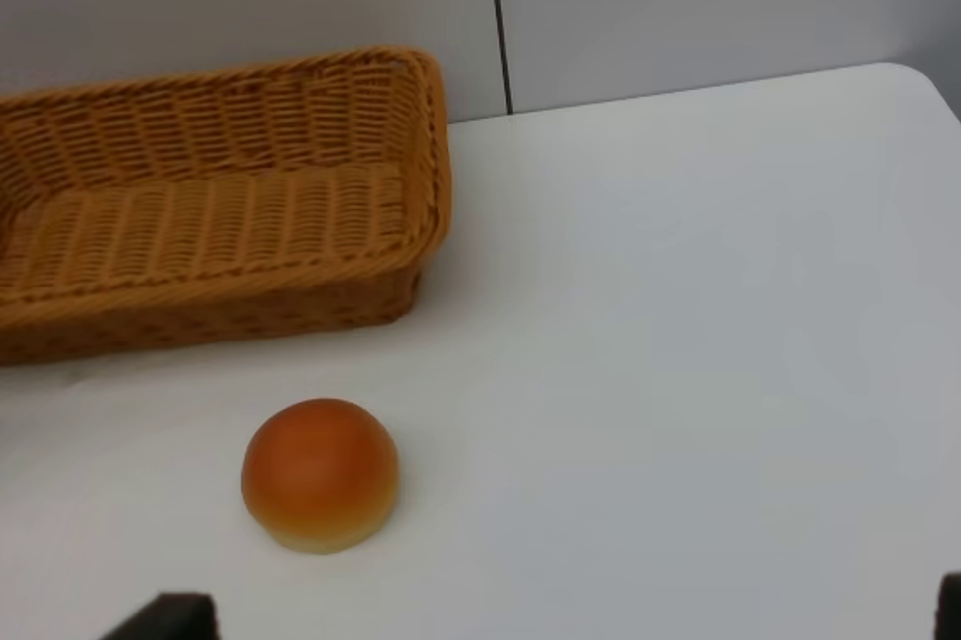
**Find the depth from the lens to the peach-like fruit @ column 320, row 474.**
About 0.42 m

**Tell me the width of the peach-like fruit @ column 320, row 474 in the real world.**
About 0.07 m

